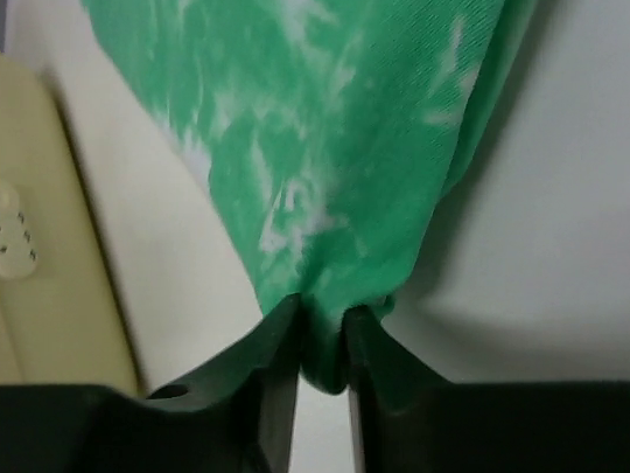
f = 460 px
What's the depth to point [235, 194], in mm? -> ~180 mm
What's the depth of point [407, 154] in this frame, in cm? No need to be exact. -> ~12 cm
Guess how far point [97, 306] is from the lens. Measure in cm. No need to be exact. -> ~42 cm
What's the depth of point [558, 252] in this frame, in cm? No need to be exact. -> ~11 cm
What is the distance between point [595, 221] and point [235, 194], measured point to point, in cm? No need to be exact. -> ~12 cm
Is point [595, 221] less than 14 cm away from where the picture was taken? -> Yes
